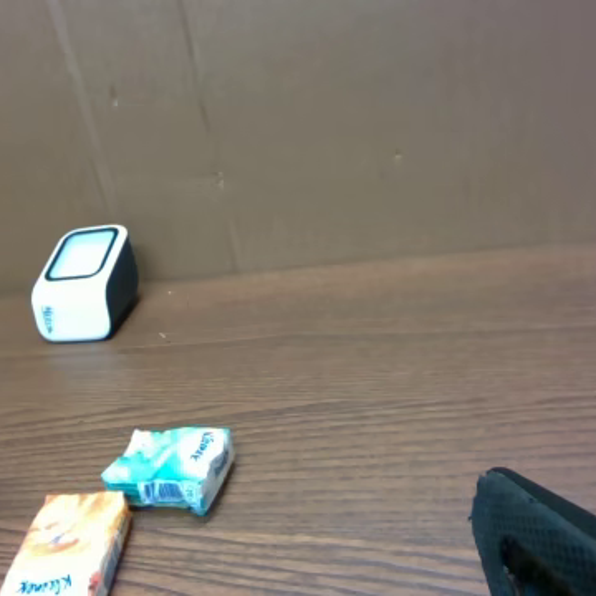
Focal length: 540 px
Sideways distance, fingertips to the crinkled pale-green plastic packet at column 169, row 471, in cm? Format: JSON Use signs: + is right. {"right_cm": -3.1}
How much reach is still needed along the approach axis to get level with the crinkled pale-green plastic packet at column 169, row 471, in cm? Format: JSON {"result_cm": 18.0}
